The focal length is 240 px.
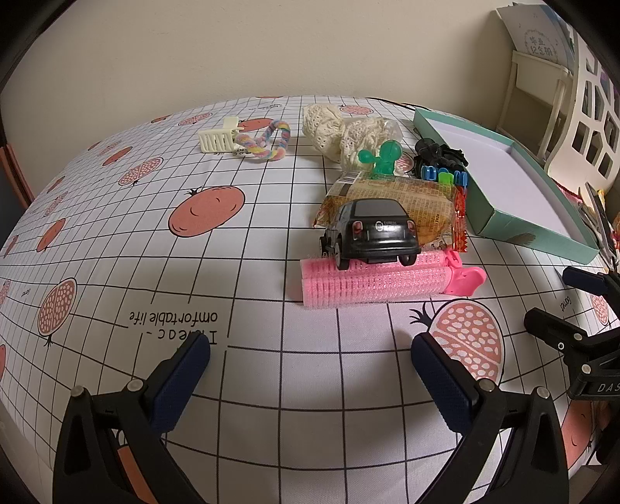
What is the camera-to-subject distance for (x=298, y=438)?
0.086m

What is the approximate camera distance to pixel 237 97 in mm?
457

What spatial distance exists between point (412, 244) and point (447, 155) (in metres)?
0.186

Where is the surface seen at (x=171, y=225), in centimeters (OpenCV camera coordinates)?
(-11.4, -3.5, 17.3)

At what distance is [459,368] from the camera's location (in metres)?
0.070

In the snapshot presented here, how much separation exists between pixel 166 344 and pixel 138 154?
36.1cm

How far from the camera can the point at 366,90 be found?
1.465ft

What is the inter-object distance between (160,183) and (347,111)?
330mm

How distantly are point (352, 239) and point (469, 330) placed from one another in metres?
0.098

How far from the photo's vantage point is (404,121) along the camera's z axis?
34.0cm

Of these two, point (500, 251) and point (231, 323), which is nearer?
point (231, 323)

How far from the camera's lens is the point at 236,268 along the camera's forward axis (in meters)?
0.144

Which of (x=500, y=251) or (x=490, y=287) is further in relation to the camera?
(x=500, y=251)

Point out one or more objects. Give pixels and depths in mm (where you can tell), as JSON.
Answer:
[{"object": "pale shelf", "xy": [534, 97]}, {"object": "black toy car", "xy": [371, 232], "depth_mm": 82}, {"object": "pastel braided tie", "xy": [267, 141]}, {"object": "white lattice chair", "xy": [593, 113]}, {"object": "pomegranate-print tablecloth", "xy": [154, 240], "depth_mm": 161}, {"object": "snack packet", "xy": [423, 205], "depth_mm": 124}]

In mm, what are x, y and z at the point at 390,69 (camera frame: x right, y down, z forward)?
(194, -471, 397)

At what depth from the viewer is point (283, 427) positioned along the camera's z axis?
89 mm

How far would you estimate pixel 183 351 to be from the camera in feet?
0.280

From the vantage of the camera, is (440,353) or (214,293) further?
(214,293)
